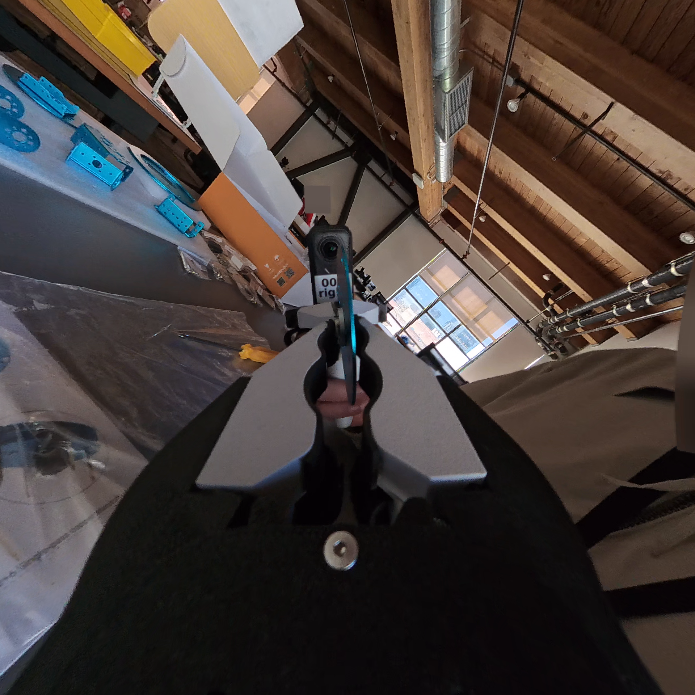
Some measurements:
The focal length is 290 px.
the surface at (257, 135) vs the surface at (602, 159) nearer camera: surface at (257, 135)
the surface at (316, 273) vs the surface at (135, 347) nearer camera: surface at (135, 347)
the surface at (118, 497) vs the surface at (636, 85) nearer camera: surface at (118, 497)
